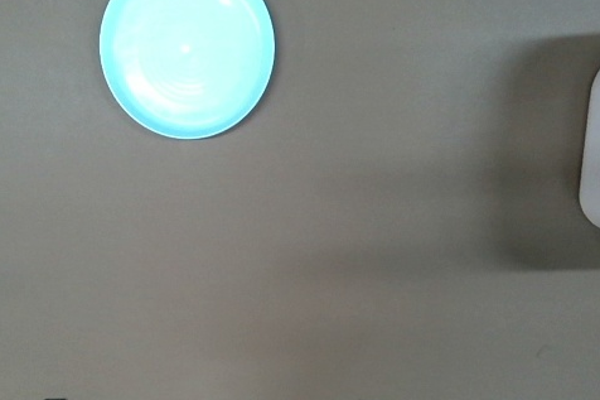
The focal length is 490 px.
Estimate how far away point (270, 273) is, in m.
0.58
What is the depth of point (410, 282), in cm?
58.0
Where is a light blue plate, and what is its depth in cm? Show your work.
Location: (187, 43)
Endpoints: (100, 45), (274, 45)
Size in pixels = 274 - 100 = 174 px
Real size ~ 18.5 cm
Distance = focal length * real size / size in pixels = 490 * 18.5 / 174 = 52.1 cm
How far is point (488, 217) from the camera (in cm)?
55.9
